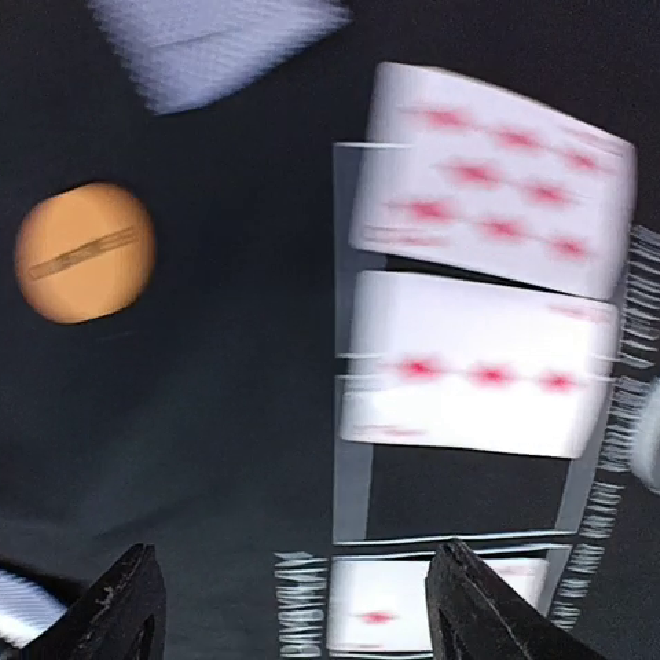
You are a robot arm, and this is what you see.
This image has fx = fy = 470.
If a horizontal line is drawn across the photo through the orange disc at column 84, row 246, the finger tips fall below it.
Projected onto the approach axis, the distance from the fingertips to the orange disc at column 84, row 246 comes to 9.6cm.
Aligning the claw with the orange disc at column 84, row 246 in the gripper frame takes 7.7cm to the left and 4.6cm up.
